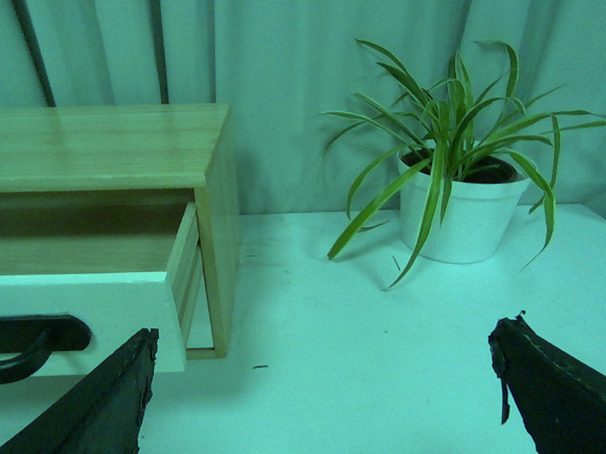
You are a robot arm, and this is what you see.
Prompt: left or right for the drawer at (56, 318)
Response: Left.

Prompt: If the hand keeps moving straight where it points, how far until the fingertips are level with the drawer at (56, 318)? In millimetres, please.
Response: Around 108 millimeters.

